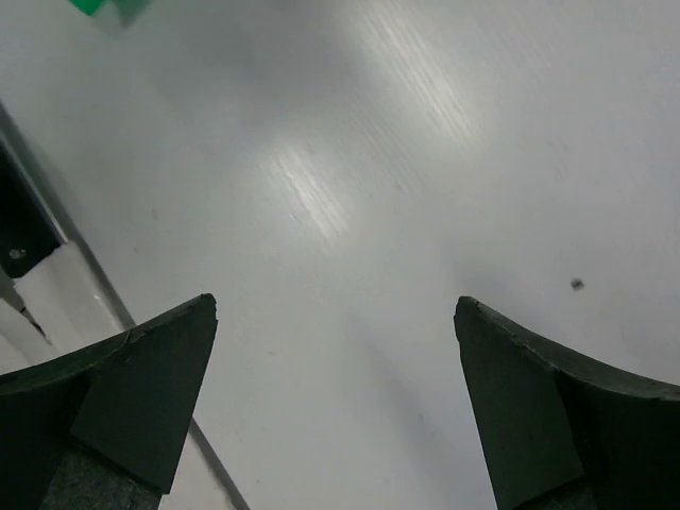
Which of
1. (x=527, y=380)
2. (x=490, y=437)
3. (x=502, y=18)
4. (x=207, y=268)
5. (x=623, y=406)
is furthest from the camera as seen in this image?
(x=207, y=268)

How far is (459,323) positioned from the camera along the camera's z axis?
143 mm

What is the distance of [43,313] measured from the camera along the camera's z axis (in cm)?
42.4

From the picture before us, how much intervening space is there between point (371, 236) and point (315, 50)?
15.1 centimetres

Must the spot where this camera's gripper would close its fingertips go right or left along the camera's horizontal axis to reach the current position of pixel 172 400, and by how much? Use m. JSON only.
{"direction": "left", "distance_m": 0.043}

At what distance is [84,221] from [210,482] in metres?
0.280

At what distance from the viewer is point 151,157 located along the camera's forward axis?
0.373 metres

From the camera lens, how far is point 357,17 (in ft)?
1.022

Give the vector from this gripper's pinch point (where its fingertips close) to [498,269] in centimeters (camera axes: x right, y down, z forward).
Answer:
(11.6, -0.6, 15.7)

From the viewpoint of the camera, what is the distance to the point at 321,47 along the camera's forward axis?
32.1cm

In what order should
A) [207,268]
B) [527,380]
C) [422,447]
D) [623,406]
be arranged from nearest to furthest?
[623,406] < [527,380] < [422,447] < [207,268]

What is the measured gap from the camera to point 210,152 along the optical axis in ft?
1.171

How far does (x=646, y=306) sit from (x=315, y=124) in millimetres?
273

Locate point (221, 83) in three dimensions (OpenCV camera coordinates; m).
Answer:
(-0.106, -0.142, 0.347)

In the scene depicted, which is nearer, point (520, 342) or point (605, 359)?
point (520, 342)

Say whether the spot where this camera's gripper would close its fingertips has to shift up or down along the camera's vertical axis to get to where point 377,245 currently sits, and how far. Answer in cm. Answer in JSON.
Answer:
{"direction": "up", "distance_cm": 2.4}

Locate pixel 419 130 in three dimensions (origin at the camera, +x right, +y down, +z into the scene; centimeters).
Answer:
(5.2, -9.1, 30.9)

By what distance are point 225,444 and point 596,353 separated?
32.5 centimetres

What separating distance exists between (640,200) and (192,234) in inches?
13.71

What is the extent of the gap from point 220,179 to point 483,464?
0.318 meters

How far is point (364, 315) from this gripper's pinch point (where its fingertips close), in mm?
192

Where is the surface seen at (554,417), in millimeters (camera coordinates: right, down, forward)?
(38, 30, 76)

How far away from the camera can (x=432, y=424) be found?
0.333 m

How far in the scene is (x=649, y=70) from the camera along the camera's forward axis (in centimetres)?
26.7

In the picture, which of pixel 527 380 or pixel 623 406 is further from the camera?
pixel 527 380

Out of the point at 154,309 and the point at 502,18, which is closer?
the point at 502,18

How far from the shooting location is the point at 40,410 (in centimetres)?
6.7
